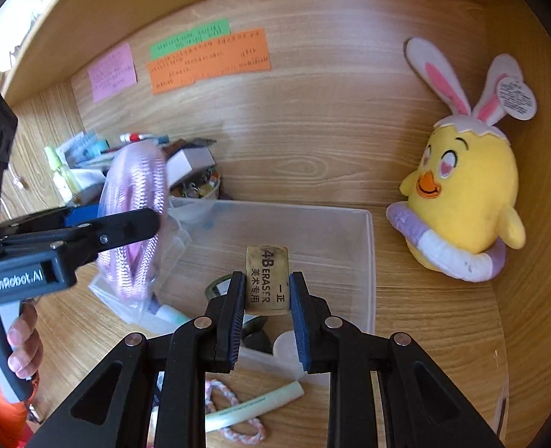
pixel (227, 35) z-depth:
22.7 cm.
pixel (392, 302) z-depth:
21.4 cm.
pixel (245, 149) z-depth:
34.2 cm.
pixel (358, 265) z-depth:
25.1 cm.
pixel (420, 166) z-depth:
22.7 cm.
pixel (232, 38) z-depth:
22.9 cm.
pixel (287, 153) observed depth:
33.1 cm.
